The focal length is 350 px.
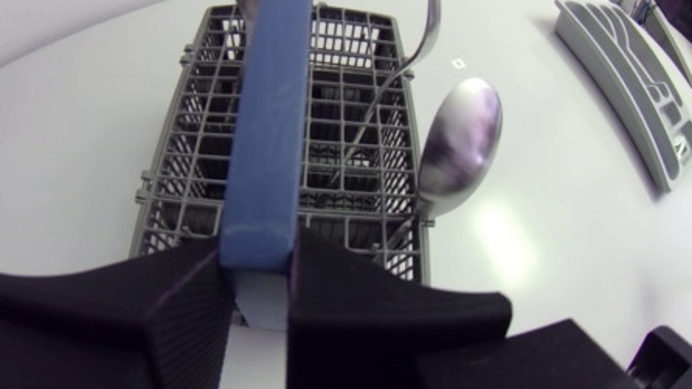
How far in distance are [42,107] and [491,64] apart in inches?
22.80

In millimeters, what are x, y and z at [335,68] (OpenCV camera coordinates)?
(-6, -100, 268)

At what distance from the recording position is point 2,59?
1.008 ft

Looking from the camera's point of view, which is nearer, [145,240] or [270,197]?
[270,197]

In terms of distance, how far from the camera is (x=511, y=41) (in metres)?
0.45

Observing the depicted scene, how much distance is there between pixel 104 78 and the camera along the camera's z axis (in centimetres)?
32.7

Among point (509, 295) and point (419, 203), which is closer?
point (419, 203)

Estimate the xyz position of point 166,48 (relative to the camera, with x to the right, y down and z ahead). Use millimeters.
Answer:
(-213, -174, 357)

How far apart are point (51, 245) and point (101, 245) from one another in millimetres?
58

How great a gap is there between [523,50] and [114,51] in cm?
57.5

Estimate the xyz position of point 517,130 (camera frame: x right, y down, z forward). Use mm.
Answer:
(206, -67, 378)

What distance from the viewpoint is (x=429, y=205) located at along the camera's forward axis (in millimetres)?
194

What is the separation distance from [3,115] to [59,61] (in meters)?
0.11

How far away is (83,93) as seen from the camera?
313 millimetres

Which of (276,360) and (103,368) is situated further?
(276,360)

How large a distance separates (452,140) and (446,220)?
15.5cm

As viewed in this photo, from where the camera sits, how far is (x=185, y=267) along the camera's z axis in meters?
0.07

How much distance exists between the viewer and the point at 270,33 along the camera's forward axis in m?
0.12

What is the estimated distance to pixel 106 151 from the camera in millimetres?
292

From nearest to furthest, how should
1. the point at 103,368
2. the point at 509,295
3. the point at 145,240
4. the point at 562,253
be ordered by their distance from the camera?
the point at 103,368, the point at 145,240, the point at 509,295, the point at 562,253

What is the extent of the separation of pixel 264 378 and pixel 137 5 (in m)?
0.50

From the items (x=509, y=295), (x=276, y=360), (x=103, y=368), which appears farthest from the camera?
(x=509, y=295)

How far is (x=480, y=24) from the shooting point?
0.46 meters
